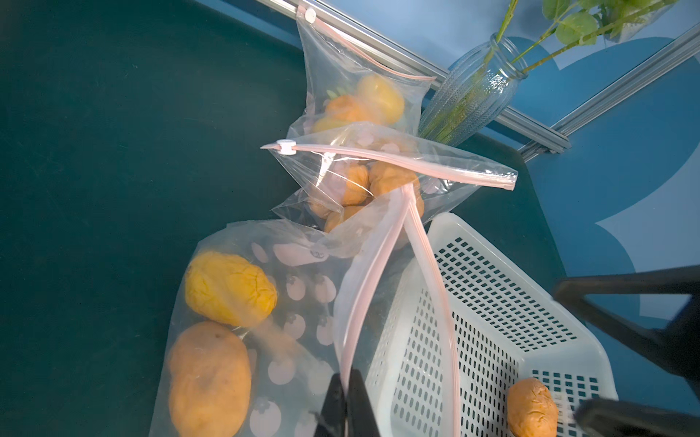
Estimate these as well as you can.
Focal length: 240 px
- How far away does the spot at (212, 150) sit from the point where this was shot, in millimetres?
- The spot at (212, 150) sits about 296 millimetres away.
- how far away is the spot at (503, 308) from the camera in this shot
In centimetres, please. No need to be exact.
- Close to 38 centimetres.
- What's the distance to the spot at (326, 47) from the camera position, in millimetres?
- Around 352 millimetres.
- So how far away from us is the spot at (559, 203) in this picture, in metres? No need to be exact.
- I'd estimate 0.61 metres.
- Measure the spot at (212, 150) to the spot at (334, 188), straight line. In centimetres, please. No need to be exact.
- 16 centimetres
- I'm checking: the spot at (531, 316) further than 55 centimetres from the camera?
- no
